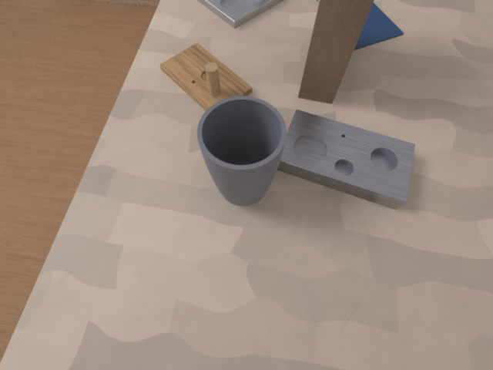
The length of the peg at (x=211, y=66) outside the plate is 4 centimeters.
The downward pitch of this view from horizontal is 65°.
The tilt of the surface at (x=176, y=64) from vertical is 90°.
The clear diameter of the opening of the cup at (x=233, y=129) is 6 centimeters.
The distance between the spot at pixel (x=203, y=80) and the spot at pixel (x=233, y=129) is 14 centimeters.
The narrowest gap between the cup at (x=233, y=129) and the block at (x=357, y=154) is 1 centimeter.
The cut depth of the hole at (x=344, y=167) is 1 centimeter.
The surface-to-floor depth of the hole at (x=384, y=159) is 1 centimeter.
